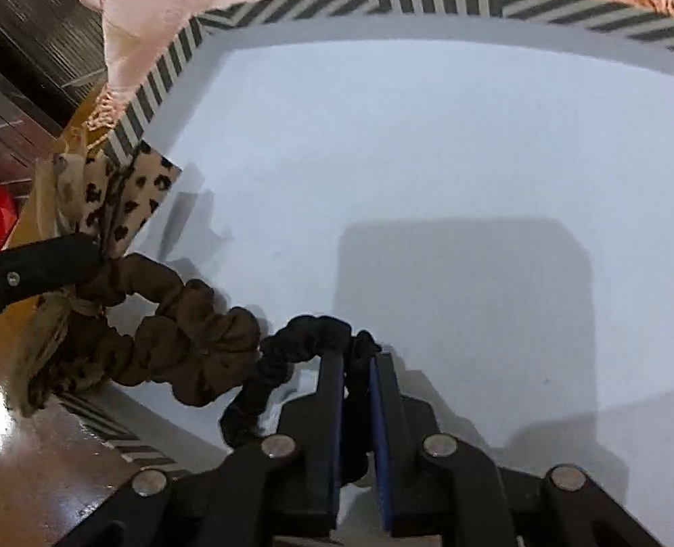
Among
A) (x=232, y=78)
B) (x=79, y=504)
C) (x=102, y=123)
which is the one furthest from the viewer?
(x=102, y=123)

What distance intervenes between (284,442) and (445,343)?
0.246ft

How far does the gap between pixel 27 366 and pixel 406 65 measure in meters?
0.222

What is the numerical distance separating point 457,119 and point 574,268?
82mm

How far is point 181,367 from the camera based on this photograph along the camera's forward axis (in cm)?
14.9

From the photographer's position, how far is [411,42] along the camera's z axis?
7.50 inches

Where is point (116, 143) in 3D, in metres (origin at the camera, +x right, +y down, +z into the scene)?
(-0.121, -0.070, 0.196)

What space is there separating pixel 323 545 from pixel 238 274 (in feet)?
0.375

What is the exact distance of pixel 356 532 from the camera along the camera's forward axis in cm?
12.3

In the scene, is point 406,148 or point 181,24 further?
point 181,24

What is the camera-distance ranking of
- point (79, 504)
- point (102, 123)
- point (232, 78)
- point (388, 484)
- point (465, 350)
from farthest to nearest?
point (102, 123) > point (232, 78) > point (79, 504) > point (465, 350) > point (388, 484)

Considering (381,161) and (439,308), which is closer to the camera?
(439,308)

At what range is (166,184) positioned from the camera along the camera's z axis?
0.165 meters

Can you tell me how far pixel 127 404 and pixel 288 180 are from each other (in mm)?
130

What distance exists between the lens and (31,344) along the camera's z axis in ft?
0.445

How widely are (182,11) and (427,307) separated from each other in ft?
0.890

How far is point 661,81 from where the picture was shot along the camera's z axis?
0.450 feet

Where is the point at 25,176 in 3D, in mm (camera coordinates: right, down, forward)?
(-1611, -477, 1648)

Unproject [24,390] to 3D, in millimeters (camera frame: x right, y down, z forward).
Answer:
(-129, 50, 130)

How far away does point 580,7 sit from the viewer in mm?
133

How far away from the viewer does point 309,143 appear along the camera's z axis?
0.188 m

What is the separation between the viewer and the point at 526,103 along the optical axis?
0.517 feet

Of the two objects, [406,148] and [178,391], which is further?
[406,148]
